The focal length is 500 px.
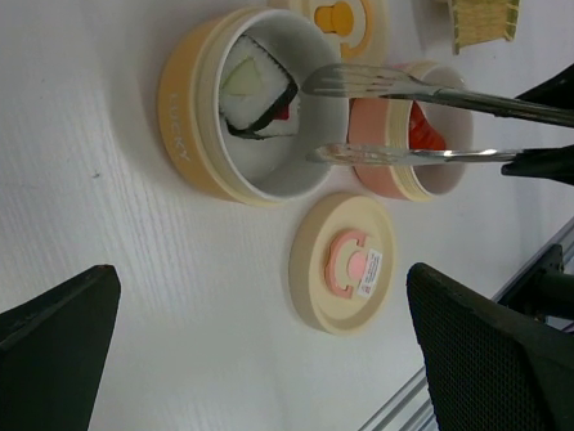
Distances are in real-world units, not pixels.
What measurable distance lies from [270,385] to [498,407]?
0.305m

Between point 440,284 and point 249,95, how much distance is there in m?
0.200

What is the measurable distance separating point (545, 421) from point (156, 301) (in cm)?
25.2

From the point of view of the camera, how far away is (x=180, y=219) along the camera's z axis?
308mm

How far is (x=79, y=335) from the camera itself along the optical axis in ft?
0.384

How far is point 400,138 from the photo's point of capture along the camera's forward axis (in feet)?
1.242

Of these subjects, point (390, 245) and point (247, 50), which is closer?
point (247, 50)

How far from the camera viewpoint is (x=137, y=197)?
0.935ft

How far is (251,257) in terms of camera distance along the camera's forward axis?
35.3 centimetres

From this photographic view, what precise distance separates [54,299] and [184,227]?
0.201 m

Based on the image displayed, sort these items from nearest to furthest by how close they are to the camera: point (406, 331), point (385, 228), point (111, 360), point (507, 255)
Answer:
point (111, 360) → point (385, 228) → point (406, 331) → point (507, 255)

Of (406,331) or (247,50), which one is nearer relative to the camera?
(247,50)

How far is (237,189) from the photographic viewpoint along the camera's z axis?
0.284 m

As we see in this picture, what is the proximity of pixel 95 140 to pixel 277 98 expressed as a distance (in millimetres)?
110

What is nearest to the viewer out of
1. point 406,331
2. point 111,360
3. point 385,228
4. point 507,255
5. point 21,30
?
point 21,30

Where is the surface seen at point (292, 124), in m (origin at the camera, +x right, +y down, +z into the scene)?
(0.003, -0.057, 0.316)

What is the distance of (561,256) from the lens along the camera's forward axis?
2.643 ft

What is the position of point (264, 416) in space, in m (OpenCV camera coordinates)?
(-0.017, 0.152, 0.380)

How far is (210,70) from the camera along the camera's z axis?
259 millimetres

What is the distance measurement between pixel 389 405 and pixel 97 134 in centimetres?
39.3

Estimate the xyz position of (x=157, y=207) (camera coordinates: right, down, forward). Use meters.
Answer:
(-0.077, -0.005, 0.295)

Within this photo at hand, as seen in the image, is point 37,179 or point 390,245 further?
point 390,245

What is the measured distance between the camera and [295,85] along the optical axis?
0.317 metres
